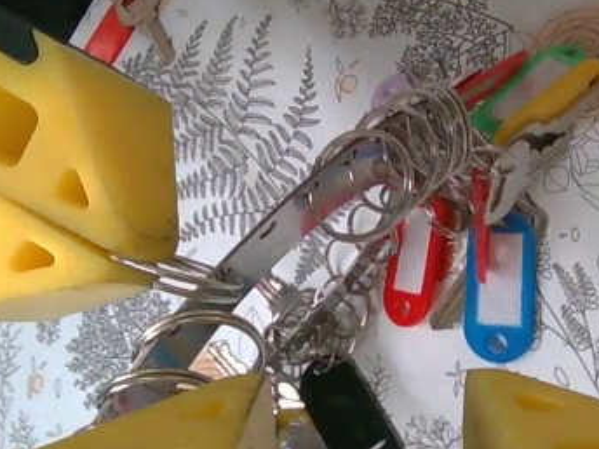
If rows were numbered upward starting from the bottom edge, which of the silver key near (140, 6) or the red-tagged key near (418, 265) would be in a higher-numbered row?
the silver key
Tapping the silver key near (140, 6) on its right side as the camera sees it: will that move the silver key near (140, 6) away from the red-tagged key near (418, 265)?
yes
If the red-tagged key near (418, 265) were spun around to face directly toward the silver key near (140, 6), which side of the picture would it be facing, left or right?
left
